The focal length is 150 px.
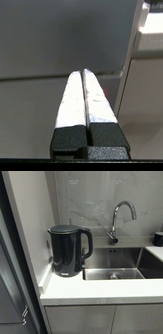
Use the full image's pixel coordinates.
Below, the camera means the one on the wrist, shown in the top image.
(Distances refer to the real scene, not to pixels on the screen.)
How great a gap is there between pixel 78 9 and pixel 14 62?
141 millimetres

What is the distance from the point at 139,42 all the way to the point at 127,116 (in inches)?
11.15

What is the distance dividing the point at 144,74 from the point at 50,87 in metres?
0.258

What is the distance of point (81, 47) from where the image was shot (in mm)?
251

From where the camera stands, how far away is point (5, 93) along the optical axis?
296 millimetres

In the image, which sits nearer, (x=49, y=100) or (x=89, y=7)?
(x=89, y=7)

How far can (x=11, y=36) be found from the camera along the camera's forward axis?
0.226 metres

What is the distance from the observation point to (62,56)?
10.18 inches

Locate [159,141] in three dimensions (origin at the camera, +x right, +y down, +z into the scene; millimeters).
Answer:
(327, 252, 643)

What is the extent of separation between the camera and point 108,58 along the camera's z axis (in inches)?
10.68

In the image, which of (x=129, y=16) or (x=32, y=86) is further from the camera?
(x=32, y=86)

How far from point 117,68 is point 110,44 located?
55 millimetres

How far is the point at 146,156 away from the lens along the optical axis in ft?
2.358

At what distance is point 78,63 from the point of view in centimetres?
27.1

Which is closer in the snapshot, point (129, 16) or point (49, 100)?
point (129, 16)

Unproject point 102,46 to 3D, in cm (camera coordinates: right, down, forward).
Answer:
(3.5, -6.0, 25.4)

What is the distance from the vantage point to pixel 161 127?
57.5 centimetres
